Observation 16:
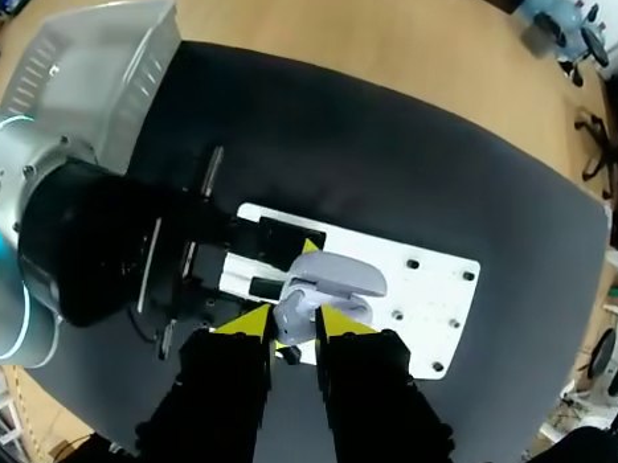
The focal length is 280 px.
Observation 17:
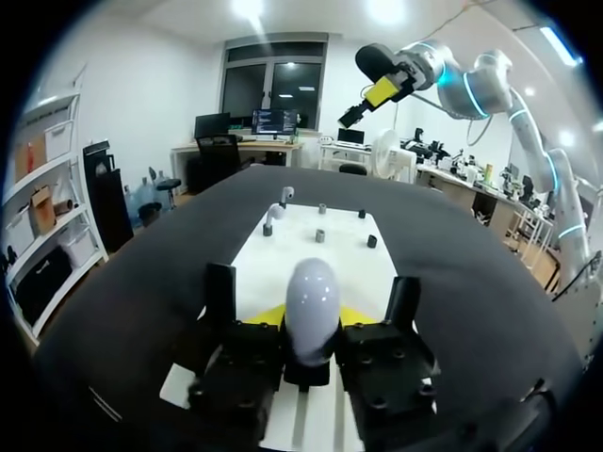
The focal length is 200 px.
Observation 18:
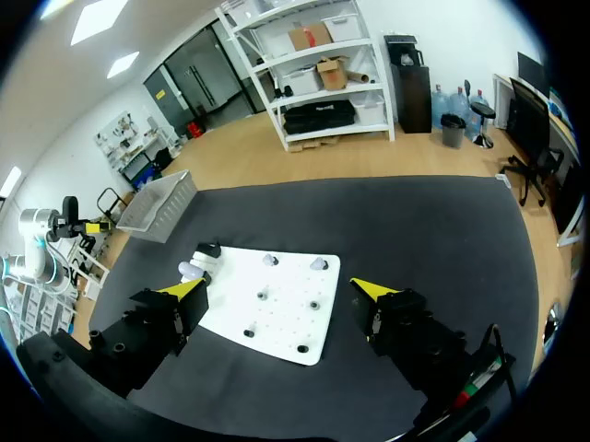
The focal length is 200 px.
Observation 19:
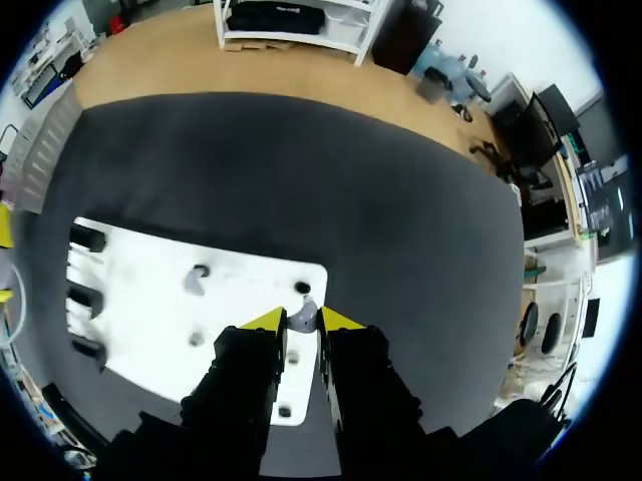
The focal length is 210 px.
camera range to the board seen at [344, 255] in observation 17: 7.9in
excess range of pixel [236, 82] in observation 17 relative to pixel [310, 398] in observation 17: 89.6in
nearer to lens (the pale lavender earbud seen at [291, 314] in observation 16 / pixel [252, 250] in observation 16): The pale lavender earbud seen at [291, 314] in observation 16
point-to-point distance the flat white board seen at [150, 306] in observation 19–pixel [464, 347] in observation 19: 13.6in
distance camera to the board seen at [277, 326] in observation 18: 9.2in
